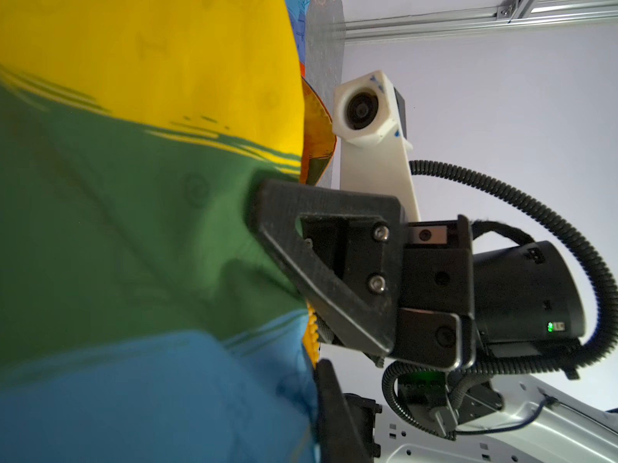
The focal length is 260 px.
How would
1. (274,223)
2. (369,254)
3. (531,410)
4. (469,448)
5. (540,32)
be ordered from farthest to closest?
(540,32) → (469,448) → (531,410) → (369,254) → (274,223)

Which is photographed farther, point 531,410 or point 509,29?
point 509,29

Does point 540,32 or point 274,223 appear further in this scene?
point 540,32

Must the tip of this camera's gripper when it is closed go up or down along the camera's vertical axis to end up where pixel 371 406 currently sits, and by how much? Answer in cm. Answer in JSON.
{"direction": "down", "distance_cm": 16.9}

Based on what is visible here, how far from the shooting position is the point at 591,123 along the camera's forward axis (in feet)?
1.906

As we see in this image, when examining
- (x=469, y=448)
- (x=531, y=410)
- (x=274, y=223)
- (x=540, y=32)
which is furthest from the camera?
(x=540, y=32)

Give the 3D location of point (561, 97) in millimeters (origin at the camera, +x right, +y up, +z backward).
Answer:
(569, 285, -593)

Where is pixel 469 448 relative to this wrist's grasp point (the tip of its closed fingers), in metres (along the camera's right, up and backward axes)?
(0.187, -0.184, -0.213)

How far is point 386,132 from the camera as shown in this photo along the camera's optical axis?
12.3cm

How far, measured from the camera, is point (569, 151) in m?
0.591

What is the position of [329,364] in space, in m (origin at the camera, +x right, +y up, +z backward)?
(0.007, -0.042, -0.088)

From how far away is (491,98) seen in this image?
62.2 cm

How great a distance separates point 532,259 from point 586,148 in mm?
695

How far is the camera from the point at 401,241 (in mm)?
115

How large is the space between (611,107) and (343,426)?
0.878 meters

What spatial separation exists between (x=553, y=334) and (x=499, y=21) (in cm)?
75.4

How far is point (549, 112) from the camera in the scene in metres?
0.598

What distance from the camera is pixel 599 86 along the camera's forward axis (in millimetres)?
577

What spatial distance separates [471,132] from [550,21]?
10.49 inches

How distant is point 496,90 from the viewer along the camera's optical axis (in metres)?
0.619

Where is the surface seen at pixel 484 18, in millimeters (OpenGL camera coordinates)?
(408, 464, -605)

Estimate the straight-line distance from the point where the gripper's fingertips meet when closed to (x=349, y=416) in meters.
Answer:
0.032

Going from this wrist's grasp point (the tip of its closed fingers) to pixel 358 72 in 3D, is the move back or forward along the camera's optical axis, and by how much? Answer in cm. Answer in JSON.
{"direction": "forward", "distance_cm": 58.7}

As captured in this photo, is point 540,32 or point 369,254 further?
point 540,32

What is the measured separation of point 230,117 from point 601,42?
90.8 cm

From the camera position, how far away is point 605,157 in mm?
577

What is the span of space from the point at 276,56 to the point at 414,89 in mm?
705
